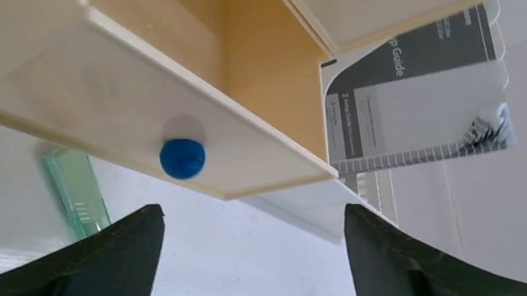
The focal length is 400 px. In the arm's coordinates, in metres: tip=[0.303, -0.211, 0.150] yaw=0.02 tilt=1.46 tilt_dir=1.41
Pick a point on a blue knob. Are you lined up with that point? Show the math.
Blue knob: at (180, 155)
Going straight down, the gripper lands at: (36, 262)
Offset right in the image: about -0.014 m (measured in the arm's xy plane; from this camera angle, the point appears right of the landing spot)
Offset up in the image: about 0.025 m
Image right, in the arm's axes = (cos(yaw), sin(yaw)) = (cos(0.02), sin(0.02)) = (1.000, 0.020)
Image up, in the arm's axes = (-sin(yaw), cos(yaw)) = (-0.020, 1.000)
Move = offset right * image right + offset up * image up = -0.014 * (1.000, 0.020) + 0.025 * (-0.020, 1.000) = (-0.015, 0.025) m
Goal = tip + move = (0.303, -0.211) + (-0.015, 0.025) = (0.288, -0.186) m
Distance to move = sqrt((-0.015)^2 + 0.025^2) = 0.029 m
Lined up (within 0.02 m)? 0.029 >= 0.02, so no
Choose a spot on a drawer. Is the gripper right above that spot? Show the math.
Drawer: at (132, 35)
Going straight down, the gripper lands at: (36, 262)
Offset right in the image: about -0.067 m (measured in the arm's xy plane; from this camera angle, the point appears right of the landing spot)
Offset up in the image: about 0.029 m
Image right, in the arm's axes = (cos(yaw), sin(yaw)) = (cos(0.02), sin(0.02)) = (1.000, 0.020)
Image up, in the arm's axes = (-sin(yaw), cos(yaw)) = (-0.020, 1.000)
Move = offset right * image right + offset up * image up = -0.067 * (1.000, 0.020) + 0.029 * (-0.020, 1.000) = (-0.068, 0.028) m
Goal = tip + move = (0.303, -0.211) + (-0.068, 0.028) = (0.235, -0.183) m
Distance to move = sqrt((-0.068)^2 + 0.028^2) = 0.074 m
Lined up (within 0.02 m)? 0.074 >= 0.02, so no
